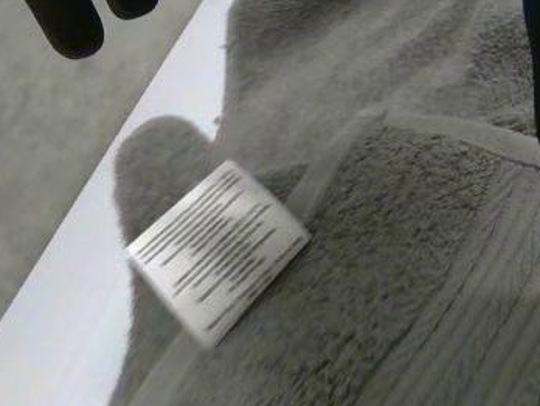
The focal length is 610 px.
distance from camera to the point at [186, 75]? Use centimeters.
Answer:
54.1
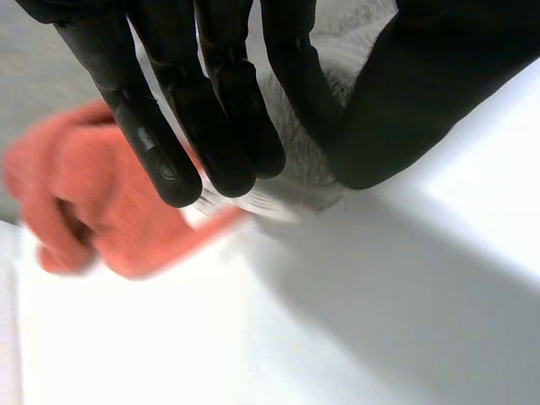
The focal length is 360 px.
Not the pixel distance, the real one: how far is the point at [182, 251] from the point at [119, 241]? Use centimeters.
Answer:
5.3
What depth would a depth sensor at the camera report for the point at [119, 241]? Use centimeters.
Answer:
30.4
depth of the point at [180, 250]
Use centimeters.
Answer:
30.8
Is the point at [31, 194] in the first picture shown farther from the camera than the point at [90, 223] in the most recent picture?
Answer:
Yes
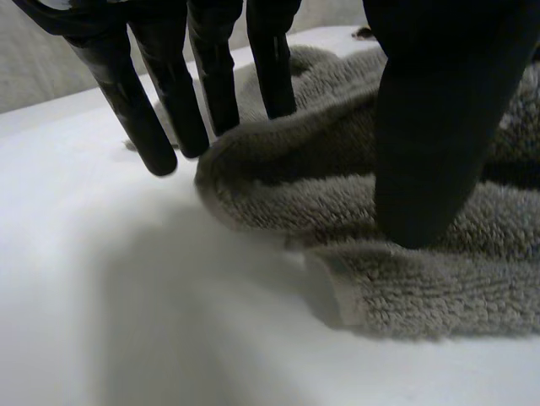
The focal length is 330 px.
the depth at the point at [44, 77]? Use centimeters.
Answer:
50.9
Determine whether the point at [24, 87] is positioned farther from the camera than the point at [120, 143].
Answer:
Yes
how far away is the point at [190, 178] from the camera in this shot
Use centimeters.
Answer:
23.9
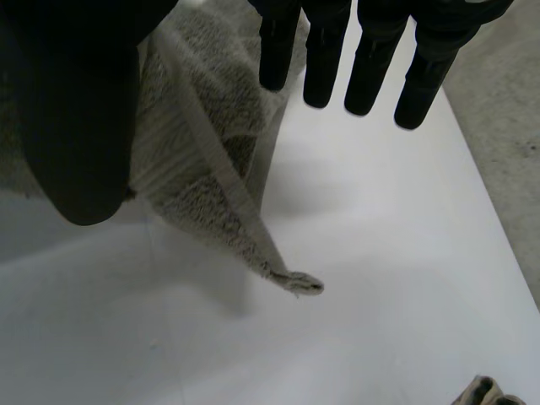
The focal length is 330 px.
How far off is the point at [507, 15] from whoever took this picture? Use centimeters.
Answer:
49.4
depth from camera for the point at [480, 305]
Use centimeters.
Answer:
38.5
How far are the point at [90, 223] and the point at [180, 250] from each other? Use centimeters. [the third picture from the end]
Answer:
8.2
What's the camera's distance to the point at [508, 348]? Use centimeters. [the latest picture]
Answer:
39.0
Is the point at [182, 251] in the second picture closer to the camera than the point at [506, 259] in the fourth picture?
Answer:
Yes
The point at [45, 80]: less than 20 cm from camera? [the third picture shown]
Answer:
No
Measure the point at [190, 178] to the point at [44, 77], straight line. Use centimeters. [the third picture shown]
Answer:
43.7
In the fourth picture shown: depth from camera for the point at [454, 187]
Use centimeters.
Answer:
45.6
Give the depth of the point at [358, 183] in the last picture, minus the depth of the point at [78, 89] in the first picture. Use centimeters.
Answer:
-23.8
